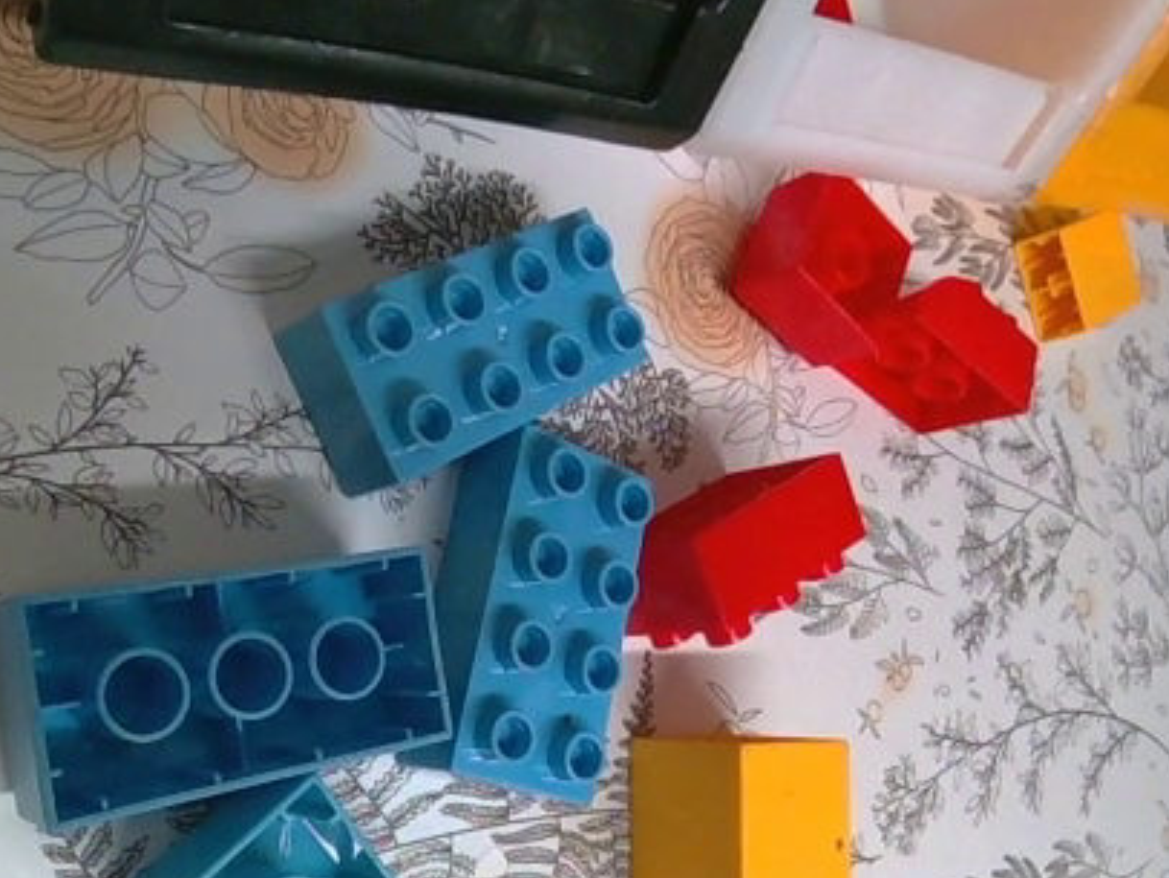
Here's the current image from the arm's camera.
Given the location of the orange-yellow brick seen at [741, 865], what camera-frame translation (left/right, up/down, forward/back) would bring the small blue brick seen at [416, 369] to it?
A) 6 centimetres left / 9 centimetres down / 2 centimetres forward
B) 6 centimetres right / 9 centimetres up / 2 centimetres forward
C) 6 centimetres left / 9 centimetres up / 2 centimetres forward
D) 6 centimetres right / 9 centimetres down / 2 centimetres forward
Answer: D) 6 centimetres right / 9 centimetres down / 2 centimetres forward
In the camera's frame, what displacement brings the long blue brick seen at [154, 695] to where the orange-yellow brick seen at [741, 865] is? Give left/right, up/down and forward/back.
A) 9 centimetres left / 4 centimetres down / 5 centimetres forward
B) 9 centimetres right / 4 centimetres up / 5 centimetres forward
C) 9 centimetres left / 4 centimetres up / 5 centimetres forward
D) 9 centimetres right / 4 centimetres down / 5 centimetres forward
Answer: D) 9 centimetres right / 4 centimetres down / 5 centimetres forward
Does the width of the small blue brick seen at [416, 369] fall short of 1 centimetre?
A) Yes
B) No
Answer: B) No
